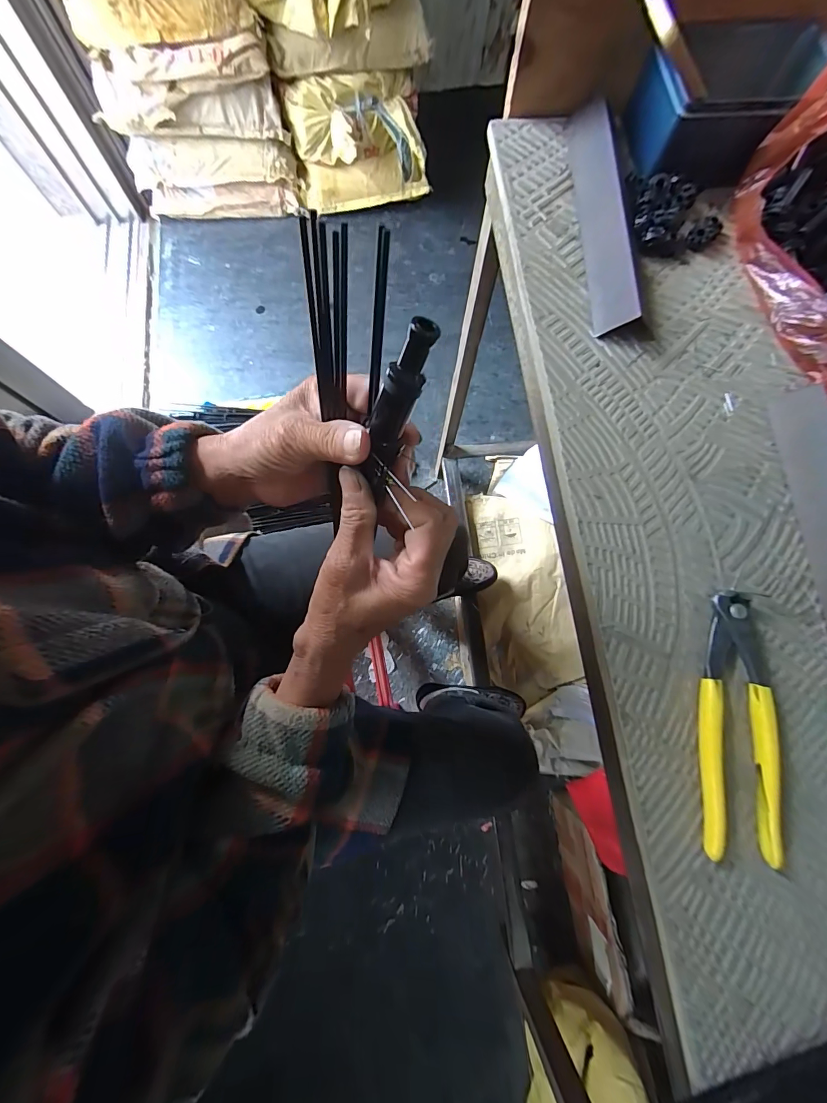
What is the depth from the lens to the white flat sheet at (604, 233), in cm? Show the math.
Edge pixels: (588, 105), (618, 328)
Physical size parallel to the image plane ≈ 19.4 cm
Size in the image = √((618 - 588)² + (328 - 105)²) = 225 px
Focal length ≈ 410 px
Distance from the camera = focal length · physical size / size in the image = 410 · 19.4 / 225 = 35.4 cm
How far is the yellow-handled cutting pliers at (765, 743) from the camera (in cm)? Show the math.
Edge pixels: (749, 598), (761, 855)
Physical size parallel to the image plane ≈ 16.9 cm
Size in the image = √((761 - 749)² + (855 - 598)²) = 257 px
Distance from the camera = focal length · physical size / size in the image = 410 · 16.9 / 257 = 27.0 cm
